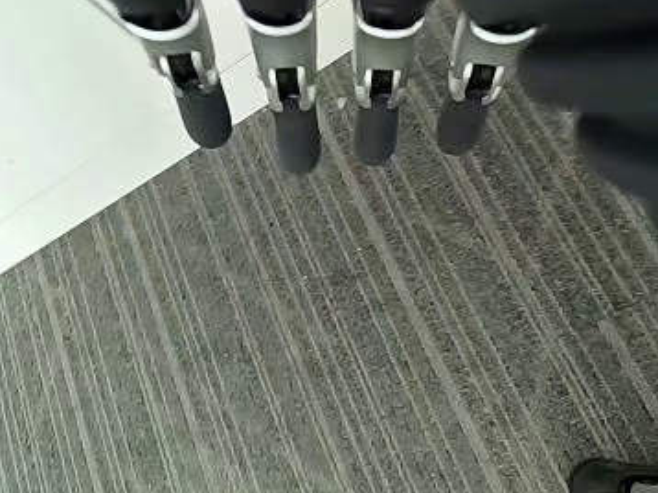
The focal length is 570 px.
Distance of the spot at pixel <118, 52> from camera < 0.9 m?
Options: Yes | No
Yes
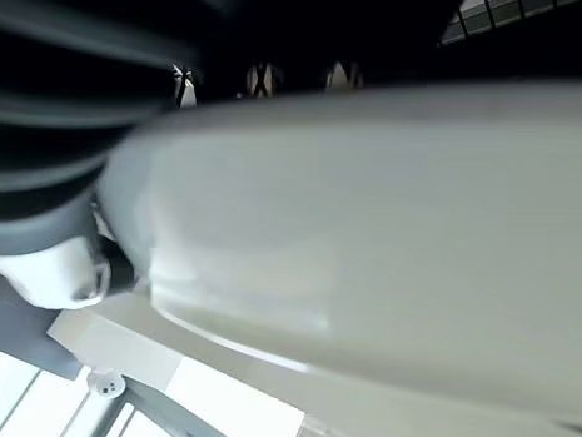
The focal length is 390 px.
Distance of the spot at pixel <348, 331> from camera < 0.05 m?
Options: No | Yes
No
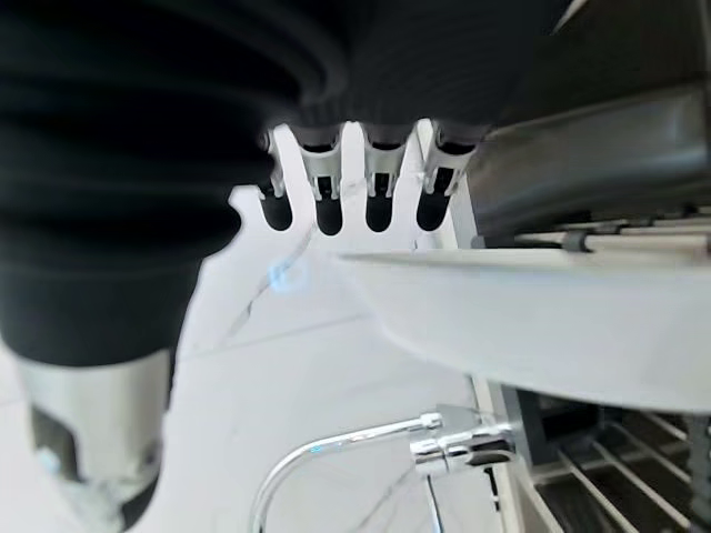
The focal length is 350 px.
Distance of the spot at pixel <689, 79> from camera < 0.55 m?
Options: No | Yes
Yes
